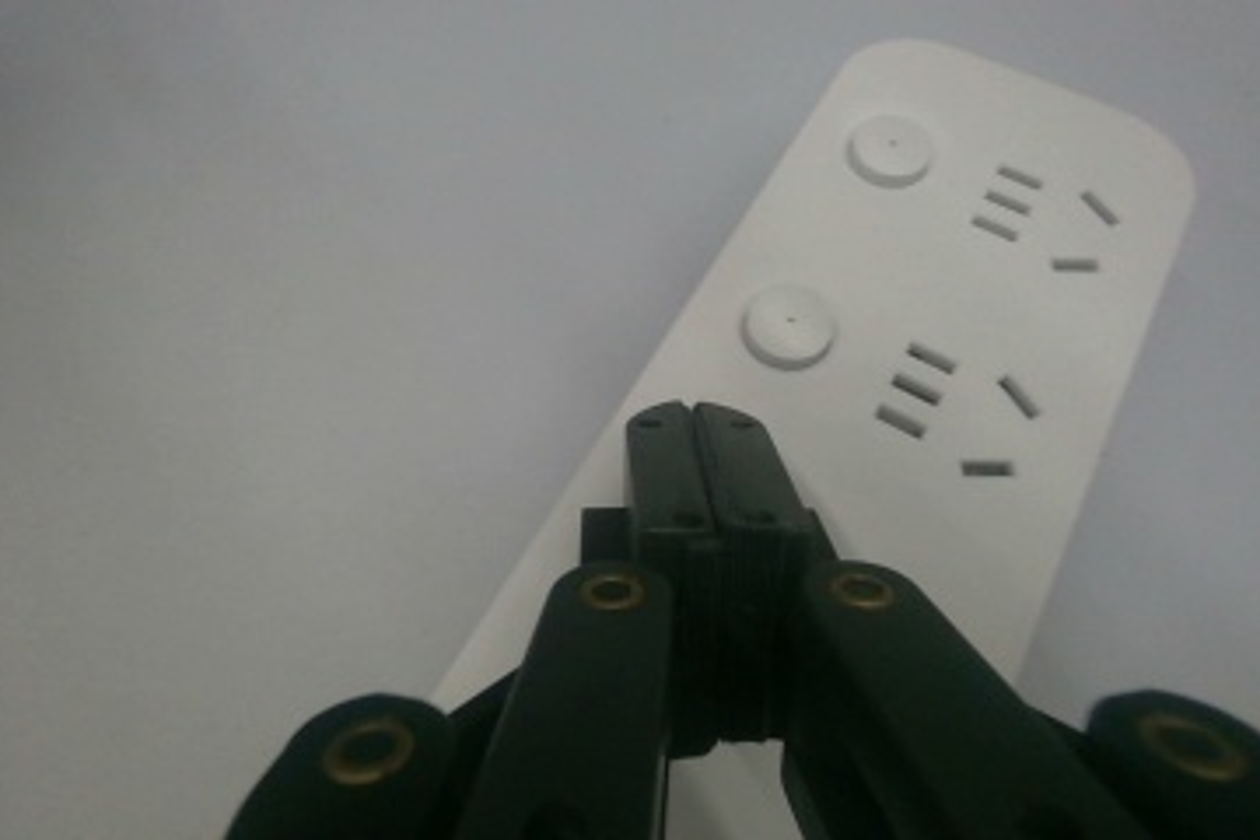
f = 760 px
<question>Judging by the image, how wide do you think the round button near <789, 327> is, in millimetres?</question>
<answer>14mm</answer>
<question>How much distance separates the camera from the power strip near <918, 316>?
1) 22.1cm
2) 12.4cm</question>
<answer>2</answer>
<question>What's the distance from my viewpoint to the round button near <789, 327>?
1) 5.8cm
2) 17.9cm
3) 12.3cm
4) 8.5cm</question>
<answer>3</answer>
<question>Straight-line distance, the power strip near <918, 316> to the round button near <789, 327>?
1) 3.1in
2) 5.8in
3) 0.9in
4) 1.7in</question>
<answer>3</answer>
